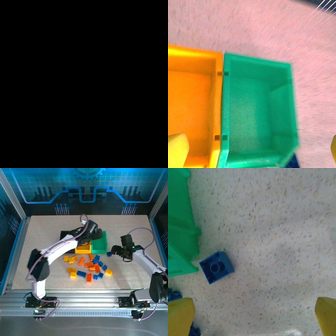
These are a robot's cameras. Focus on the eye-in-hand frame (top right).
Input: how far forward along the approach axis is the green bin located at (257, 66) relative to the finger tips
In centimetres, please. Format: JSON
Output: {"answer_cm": 17.1}
